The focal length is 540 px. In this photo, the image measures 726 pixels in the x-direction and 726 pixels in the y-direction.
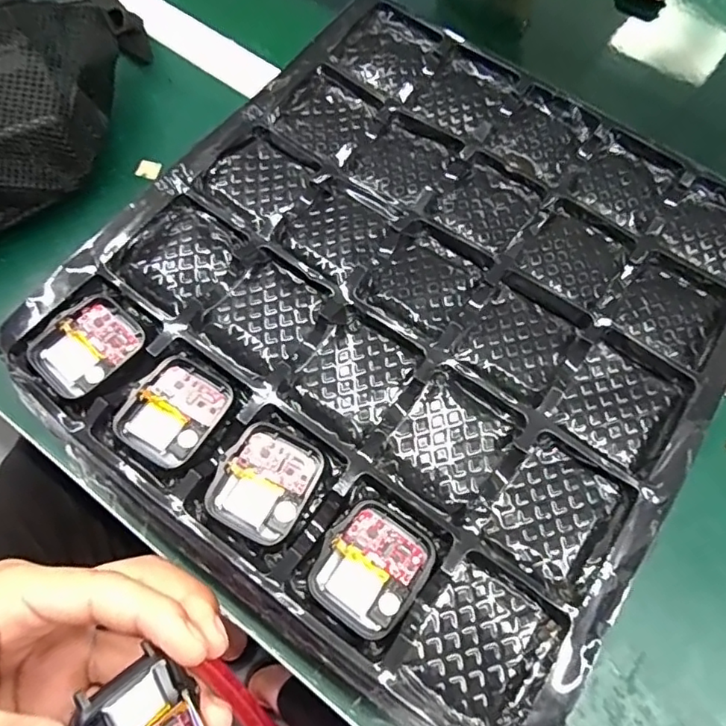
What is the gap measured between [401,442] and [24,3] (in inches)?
15.40

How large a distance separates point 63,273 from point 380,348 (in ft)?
0.470

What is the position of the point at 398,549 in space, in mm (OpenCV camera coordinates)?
(14, 72, 209)

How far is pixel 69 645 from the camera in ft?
0.707

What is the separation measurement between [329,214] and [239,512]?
0.149 metres

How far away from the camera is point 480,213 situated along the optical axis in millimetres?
276

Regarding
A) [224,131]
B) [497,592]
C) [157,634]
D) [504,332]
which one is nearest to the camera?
[157,634]

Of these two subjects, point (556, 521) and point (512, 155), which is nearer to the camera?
point (556, 521)

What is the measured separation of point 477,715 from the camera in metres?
0.193

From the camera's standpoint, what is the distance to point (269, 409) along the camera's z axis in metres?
0.232

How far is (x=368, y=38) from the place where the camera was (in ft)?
1.061

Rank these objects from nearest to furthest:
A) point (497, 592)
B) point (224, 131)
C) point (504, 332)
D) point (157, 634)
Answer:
1. point (157, 634)
2. point (497, 592)
3. point (504, 332)
4. point (224, 131)

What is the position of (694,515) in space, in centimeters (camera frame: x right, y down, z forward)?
(20.2, 9.3, 33.1)

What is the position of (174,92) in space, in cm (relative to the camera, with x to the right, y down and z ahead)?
(-16.6, -23.8, 48.1)

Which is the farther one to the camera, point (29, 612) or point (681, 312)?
point (681, 312)

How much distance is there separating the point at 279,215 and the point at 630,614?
291mm

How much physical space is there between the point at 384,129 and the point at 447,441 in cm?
17.6

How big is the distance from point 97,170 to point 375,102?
0.713ft

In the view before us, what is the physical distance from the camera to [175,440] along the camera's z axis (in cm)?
22.3

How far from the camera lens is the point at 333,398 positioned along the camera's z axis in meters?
0.236

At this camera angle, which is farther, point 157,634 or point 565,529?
point 565,529

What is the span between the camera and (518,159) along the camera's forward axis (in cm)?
28.9

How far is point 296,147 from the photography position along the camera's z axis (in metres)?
0.289
